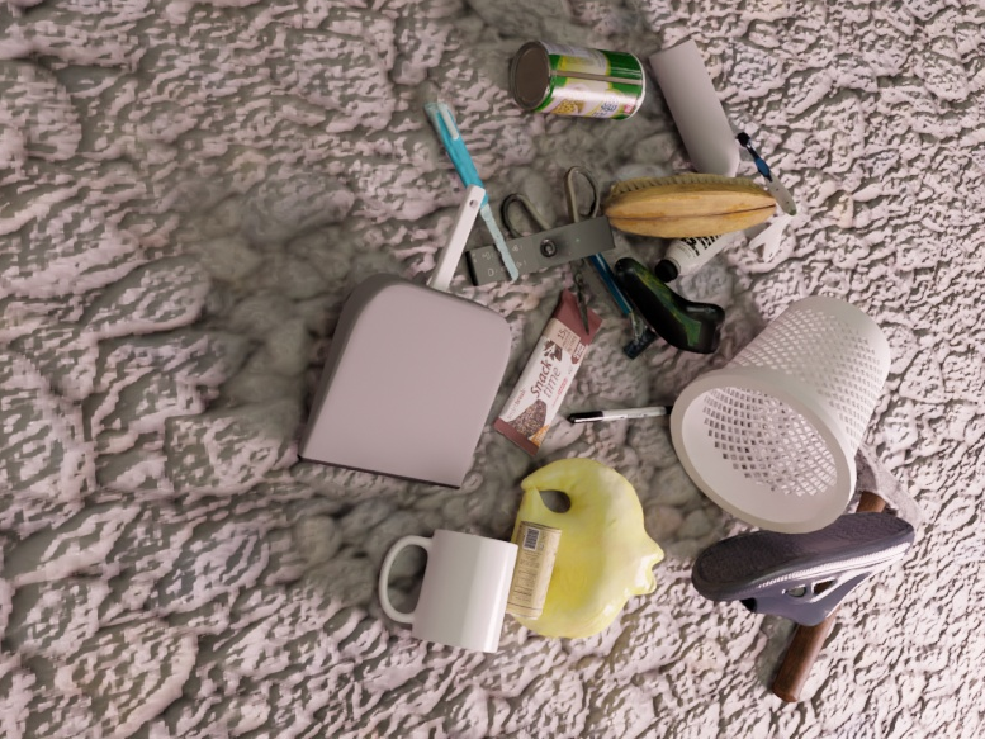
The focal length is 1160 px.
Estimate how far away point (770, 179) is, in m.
1.234
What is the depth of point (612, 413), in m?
1.165
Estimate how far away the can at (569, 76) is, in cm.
113.4
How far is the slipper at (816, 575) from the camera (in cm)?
122.6
